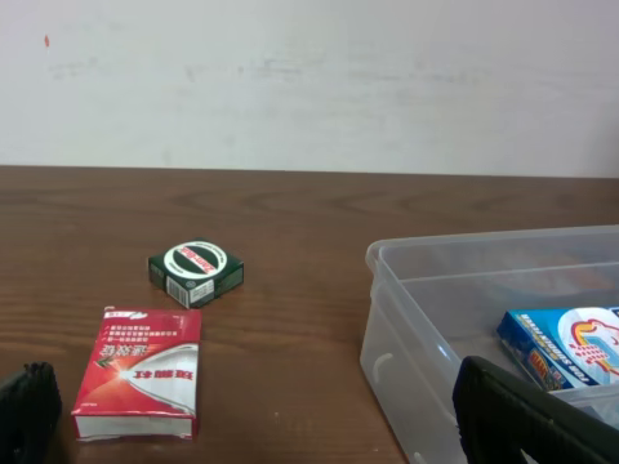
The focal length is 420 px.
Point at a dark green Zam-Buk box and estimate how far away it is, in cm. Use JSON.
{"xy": [196, 271], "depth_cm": 36.2}
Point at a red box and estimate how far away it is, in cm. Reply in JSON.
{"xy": [138, 387], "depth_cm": 25.4}
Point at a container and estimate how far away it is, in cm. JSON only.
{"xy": [451, 281], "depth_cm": 31.1}
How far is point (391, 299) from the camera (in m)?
0.248
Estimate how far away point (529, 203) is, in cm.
57.4
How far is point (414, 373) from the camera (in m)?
0.233
